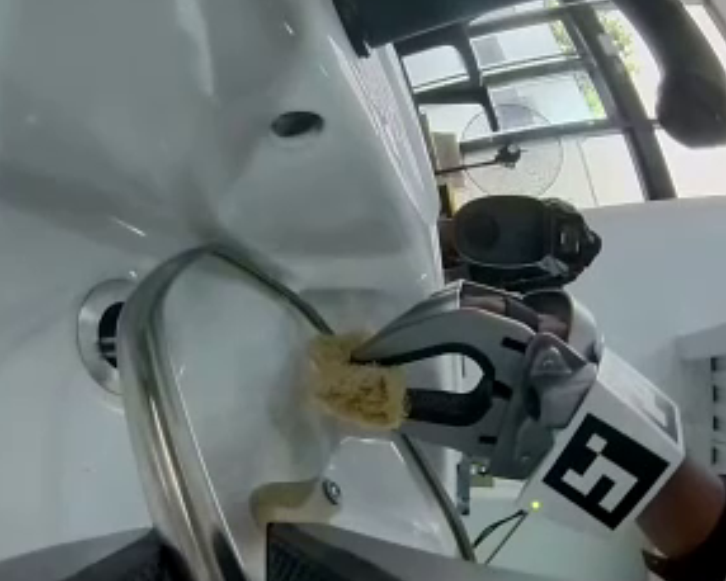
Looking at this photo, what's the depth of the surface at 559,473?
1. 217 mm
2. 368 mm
1
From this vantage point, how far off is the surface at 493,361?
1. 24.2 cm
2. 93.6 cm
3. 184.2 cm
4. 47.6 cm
1
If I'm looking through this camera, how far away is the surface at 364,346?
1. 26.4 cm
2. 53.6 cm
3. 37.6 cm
1
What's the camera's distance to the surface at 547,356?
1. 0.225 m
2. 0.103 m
1
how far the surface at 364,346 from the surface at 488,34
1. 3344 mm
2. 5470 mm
2
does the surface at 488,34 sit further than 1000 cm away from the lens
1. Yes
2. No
2
